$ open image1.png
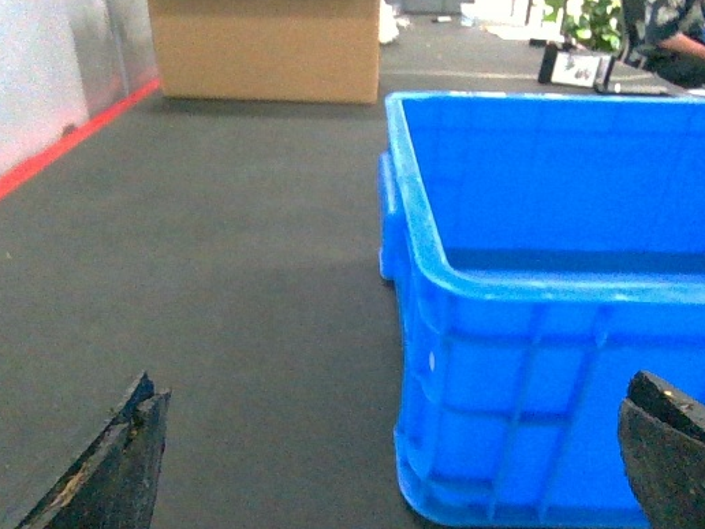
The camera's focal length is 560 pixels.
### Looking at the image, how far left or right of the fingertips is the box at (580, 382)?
4.0in to the right.

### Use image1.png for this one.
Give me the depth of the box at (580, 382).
10.0in.

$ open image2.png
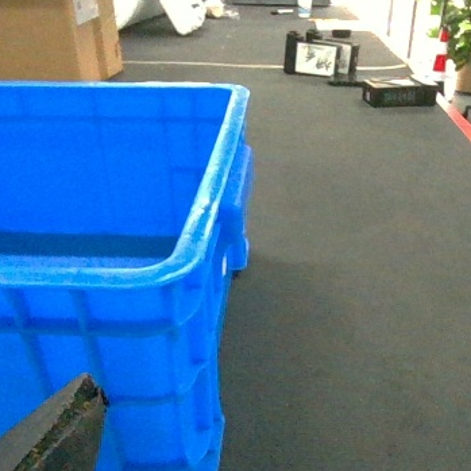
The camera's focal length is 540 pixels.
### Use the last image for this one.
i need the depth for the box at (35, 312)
9.2in.

